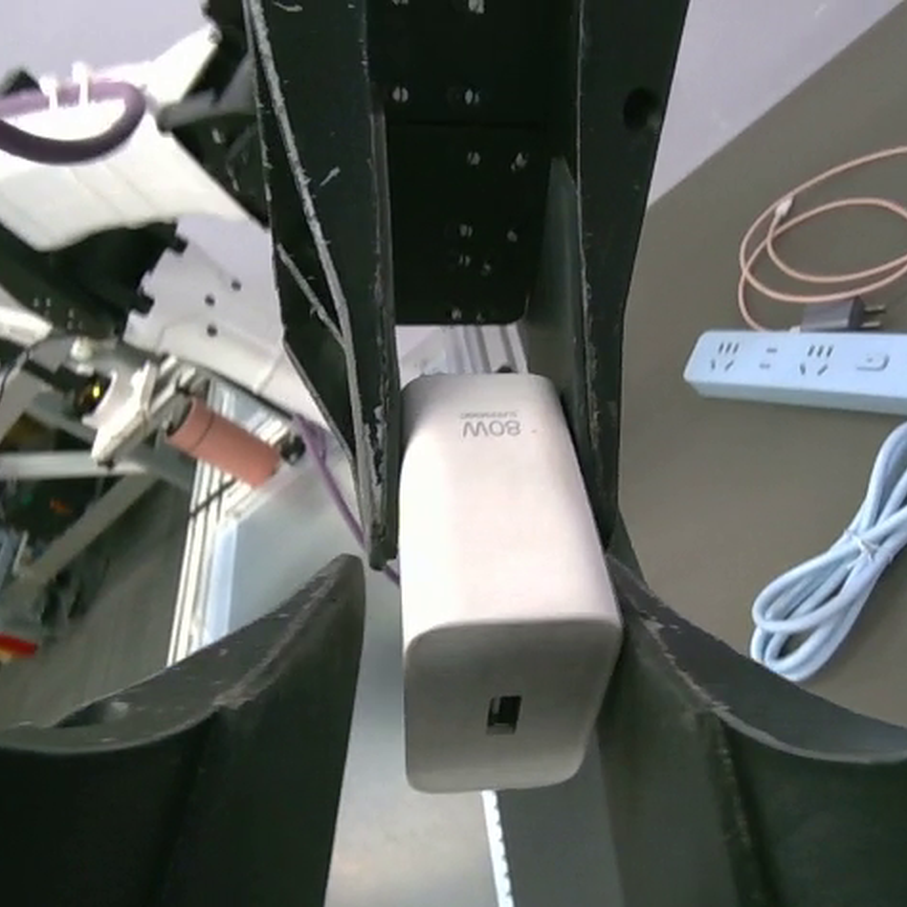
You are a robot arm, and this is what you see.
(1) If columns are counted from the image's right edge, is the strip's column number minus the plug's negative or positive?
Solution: Negative
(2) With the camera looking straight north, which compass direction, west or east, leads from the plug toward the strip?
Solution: East
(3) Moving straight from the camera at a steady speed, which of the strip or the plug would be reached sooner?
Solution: The plug
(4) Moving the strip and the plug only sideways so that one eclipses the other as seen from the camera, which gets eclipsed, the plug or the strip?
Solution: The strip
